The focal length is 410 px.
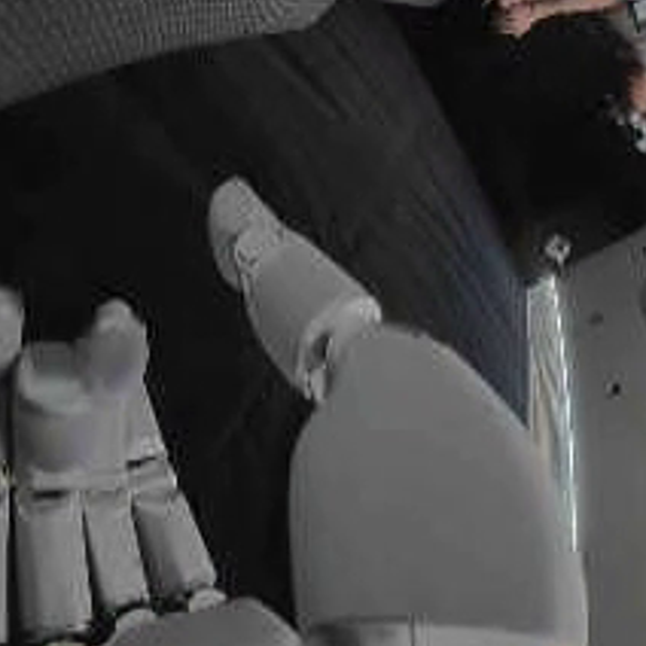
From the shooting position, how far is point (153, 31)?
338 mm

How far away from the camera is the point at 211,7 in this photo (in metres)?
0.390

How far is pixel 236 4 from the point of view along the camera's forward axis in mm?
429

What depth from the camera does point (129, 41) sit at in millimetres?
313

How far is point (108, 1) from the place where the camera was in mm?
245
